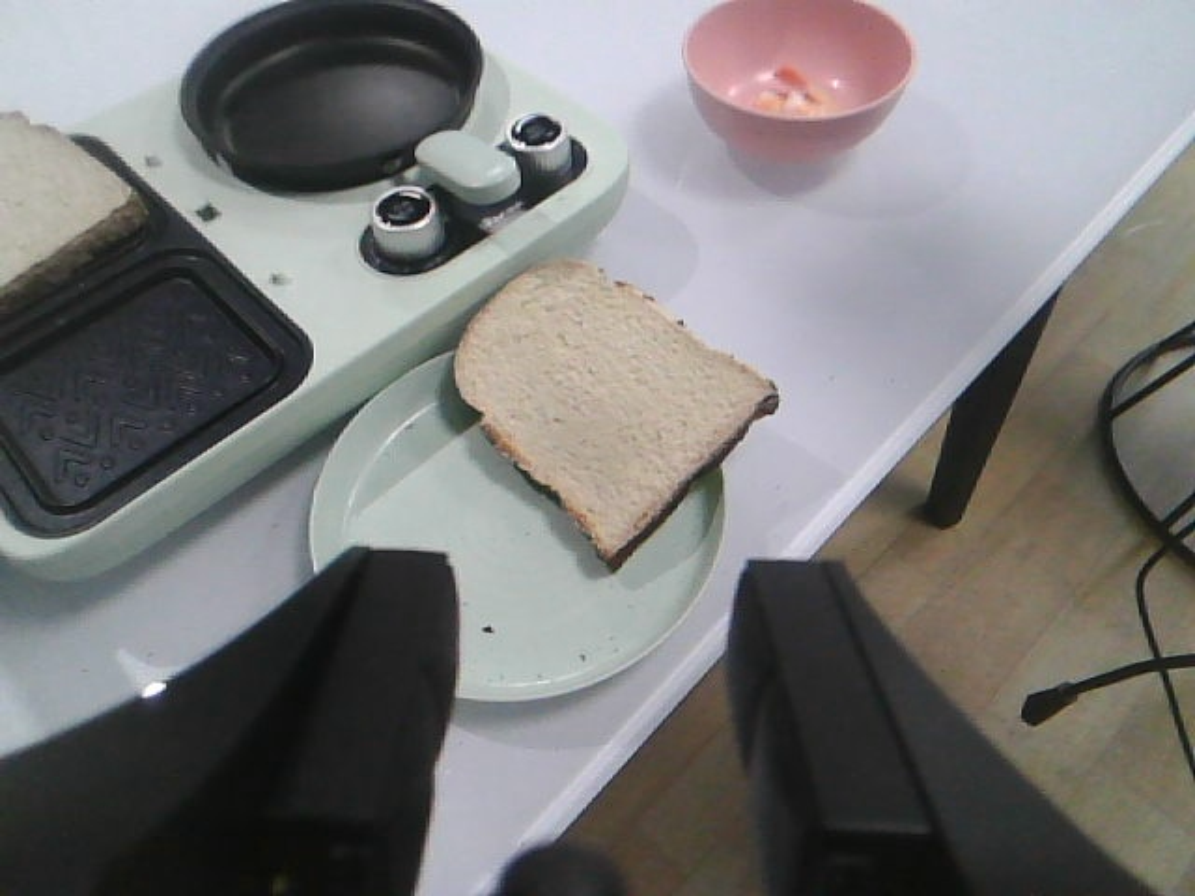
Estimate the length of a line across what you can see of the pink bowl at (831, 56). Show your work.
Physical size ≈ 12.7 cm
Edges: (689, 81), (906, 81)
Apparent size = 906 - 689 = 217 px
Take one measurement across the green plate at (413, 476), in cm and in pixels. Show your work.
Physical size ≈ 17.7 cm
Edges: (323, 468), (679, 623)
Apparent size = √((679 - 323)² + (623 - 468)²) = 388 px
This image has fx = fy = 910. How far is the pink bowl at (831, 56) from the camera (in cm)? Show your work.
Distance = focal length × physical size / apparent size = 910 × 12.7 / 217 = 53.3 cm
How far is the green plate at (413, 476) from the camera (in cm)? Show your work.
Distance = focal length × physical size / apparent size = 910 × 17.7 / 388 = 41.5 cm
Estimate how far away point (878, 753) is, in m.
0.08
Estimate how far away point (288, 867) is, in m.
0.07
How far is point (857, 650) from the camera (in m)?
0.09
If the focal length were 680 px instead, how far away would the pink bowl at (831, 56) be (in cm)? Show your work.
Distance = focal length × physical size / apparent size = 680 × 12.7 / 217 = 39.8 cm
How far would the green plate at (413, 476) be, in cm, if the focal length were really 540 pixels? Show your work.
Distance = focal length × physical size / apparent size = 540 × 17.7 / 388 = 24.6 cm
